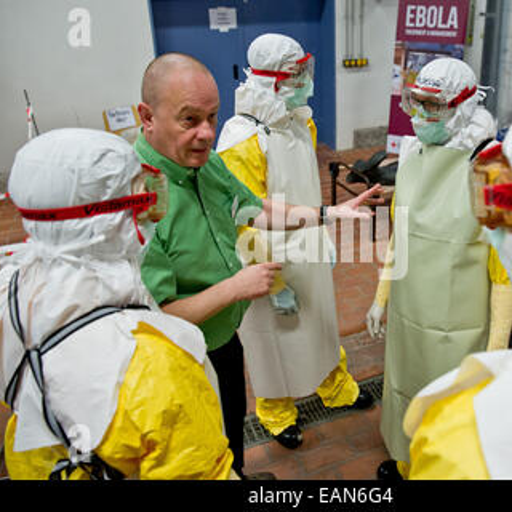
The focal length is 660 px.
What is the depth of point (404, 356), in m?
2.60
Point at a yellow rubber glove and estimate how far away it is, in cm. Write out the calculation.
Position in the image: (500, 304)
Endpoints: (492, 247), (501, 349)
Size in pixels = sqrt((501 - 492)^2 + (349 - 247)^2) = 102 px
Real size: about 36.1 cm
Depth = focal length * real size / size in pixels = 660 * 36.1 / 102 = 233.6 cm
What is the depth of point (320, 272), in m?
3.07
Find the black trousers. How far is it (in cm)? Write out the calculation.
Position in the image: (232, 396)
Endpoints: (228, 341), (240, 476)
Size in pixels = sqrt((240 - 228)^2 + (476 - 341)^2) = 136 px
Real size: about 52.7 cm
Depth = focal length * real size / size in pixels = 660 * 52.7 / 136 = 255.8 cm
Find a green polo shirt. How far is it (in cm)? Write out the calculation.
Position in the image: (197, 237)
Endpoints: (192, 168), (210, 349)
Size in pixels = sqrt((210 - 192)^2 + (349 - 168)^2) = 182 px
Real size: about 62.1 cm
Depth = focal length * real size / size in pixels = 660 * 62.1 / 182 = 225.2 cm
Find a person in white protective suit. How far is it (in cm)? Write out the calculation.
Position in the image: (437, 250)
Endpoints: (402, 477), (453, 61)
Size in pixels = sqrt((453 - 402)^2 + (477 - 61)^2) = 419 px
Real size: about 155.7 cm
Depth = focal length * real size / size in pixels = 660 * 155.7 / 419 = 245.3 cm
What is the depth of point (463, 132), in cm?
248.2
